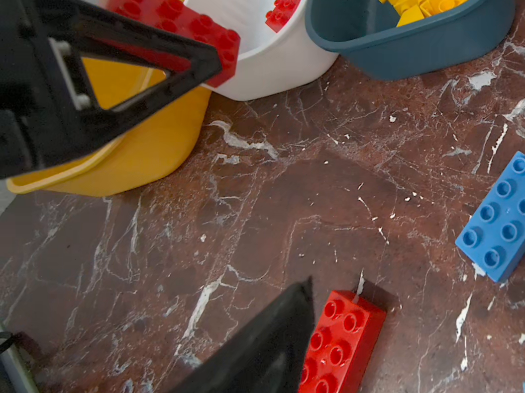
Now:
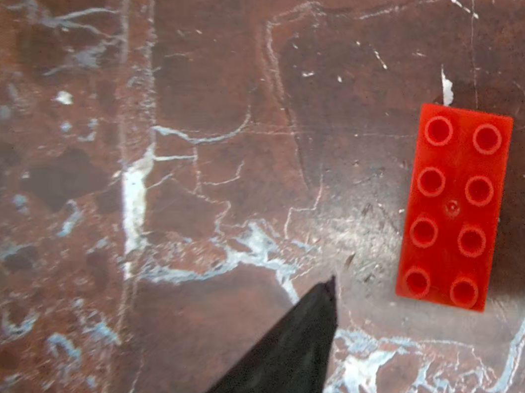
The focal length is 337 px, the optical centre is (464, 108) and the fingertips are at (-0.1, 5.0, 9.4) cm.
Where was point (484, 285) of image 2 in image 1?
out of view
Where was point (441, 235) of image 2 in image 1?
[310, 379]
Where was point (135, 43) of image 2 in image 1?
[240, 218]
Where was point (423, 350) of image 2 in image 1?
out of view
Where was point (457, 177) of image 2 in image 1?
[331, 342]
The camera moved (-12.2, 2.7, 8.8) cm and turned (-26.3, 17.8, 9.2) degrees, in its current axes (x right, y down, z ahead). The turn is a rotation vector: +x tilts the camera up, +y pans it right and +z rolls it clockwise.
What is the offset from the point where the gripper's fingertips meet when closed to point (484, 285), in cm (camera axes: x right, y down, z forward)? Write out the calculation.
Same point in image 1: out of view, so can't triangulate
Estimated depth ≈ 11.3 cm
Right of the camera ≈ 0.7 cm
Down from the camera ≈ 5.6 cm
From the fingertips = (right, down, depth) − fingertips = (0.7, 5.6, 11.3) − (-0.1, 5.0, 9.4) = (0.8, 0.6, 1.9) cm
Would the fingertips close on that exact spot? maybe
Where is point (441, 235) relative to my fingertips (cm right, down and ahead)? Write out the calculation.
Same point in image 1: (310, 379)
Lens distortion: small
Corrected for the turn = (310, 379) rotated by (26.3, -17.8, -9.2) degrees = (252, 231)
Parallax in x = 252 − 441 = -189 px
Pixels from centre = 252 − 464 = -212 px
Depth = (focal length × move right − pixels from centre × move ahead) / parallax = (337 × (-12.2) − (-212) × 8.8) / (-189) = (-4111.4 − (-1865.6)) / (-189) = -2245.8 / (-189) = 11.9 cm
Right of the camera ≈ -0.8 cm
Down from the camera ≈ 4.2 cm
From the fingertips = (right, down, depth) − fingertips = (-0.8, 4.2, 11.9) − (-0.1, 5.0, 9.4) = (-0.7, -0.8, 2.5) cm
Would the fingertips close on that exact spot? no
